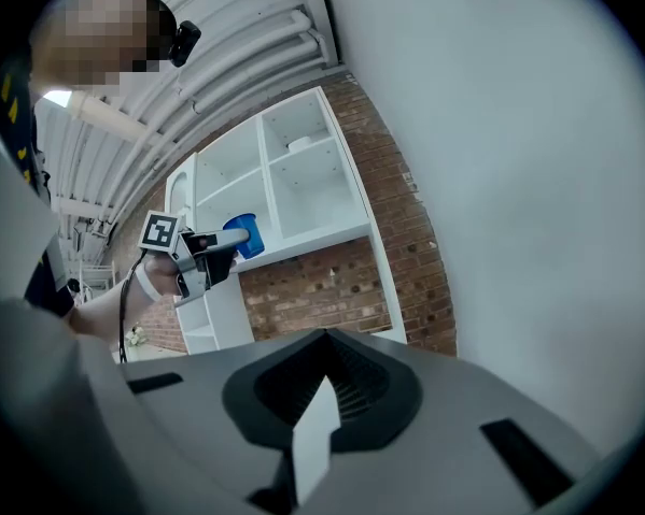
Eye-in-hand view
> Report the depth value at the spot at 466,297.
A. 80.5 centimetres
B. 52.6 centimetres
B
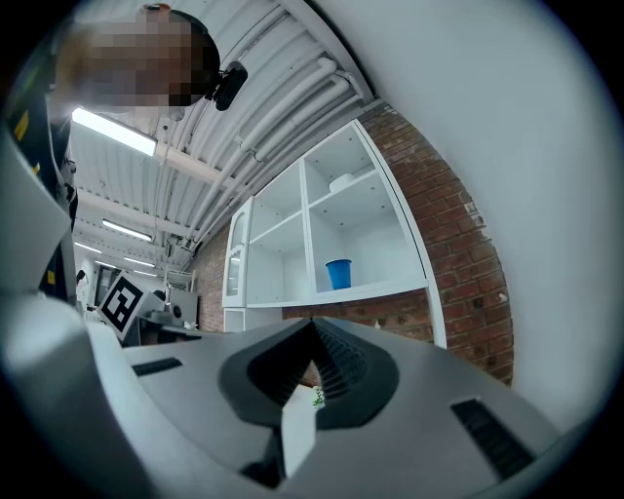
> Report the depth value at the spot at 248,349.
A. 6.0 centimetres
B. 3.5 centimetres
A
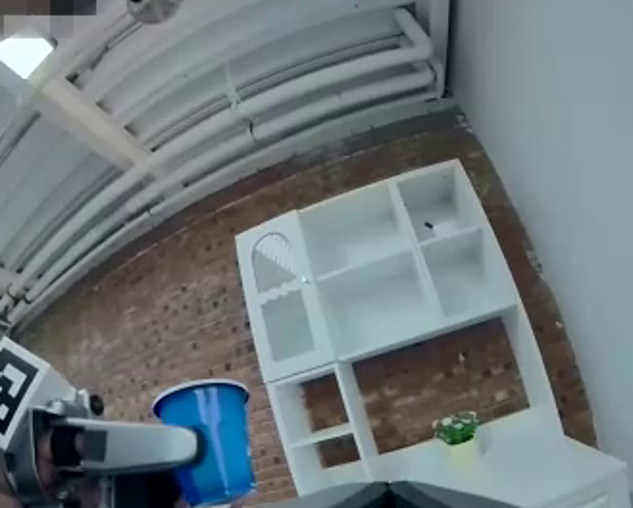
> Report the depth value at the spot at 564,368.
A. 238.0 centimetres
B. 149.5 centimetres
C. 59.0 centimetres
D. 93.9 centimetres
D
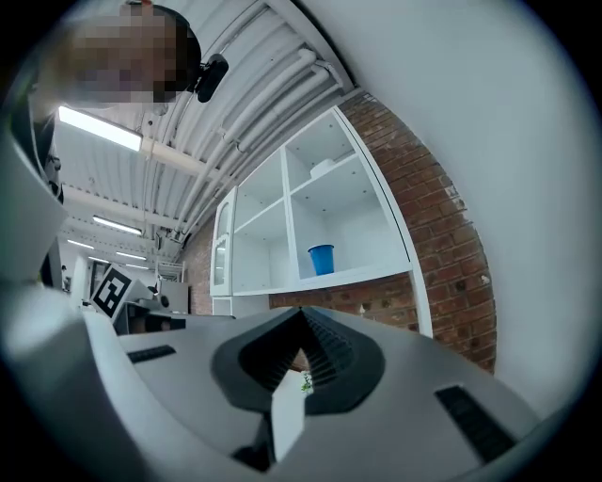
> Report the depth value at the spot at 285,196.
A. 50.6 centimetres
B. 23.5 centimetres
A
